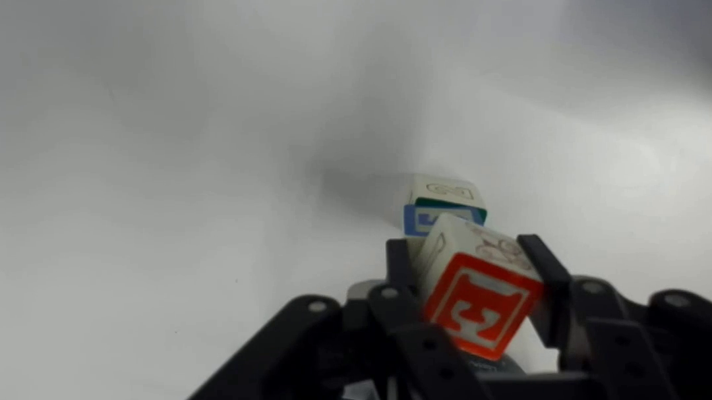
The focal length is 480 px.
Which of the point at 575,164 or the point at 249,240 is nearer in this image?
the point at 575,164

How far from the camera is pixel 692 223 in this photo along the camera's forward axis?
224 millimetres

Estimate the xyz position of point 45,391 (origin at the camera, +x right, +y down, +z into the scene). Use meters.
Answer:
(-0.180, 0.111, 0.289)

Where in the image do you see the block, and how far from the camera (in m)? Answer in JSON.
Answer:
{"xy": [481, 292], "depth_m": 0.140}

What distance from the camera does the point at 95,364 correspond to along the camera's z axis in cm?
27.8

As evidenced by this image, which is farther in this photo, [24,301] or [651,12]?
[24,301]

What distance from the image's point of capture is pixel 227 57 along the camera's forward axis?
8.22 inches

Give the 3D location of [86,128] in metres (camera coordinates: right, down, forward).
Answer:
(-0.121, -0.032, 0.225)

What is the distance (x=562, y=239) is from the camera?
0.231 metres

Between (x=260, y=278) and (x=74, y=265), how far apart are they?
0.311 feet

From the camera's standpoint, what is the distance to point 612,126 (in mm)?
209

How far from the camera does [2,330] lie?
273mm

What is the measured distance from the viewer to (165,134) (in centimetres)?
22.4

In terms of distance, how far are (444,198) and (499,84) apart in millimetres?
55

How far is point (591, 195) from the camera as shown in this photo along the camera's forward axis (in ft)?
0.727

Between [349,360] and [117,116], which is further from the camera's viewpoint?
[117,116]

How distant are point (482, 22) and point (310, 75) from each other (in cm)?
7.5

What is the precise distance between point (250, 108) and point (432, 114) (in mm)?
81
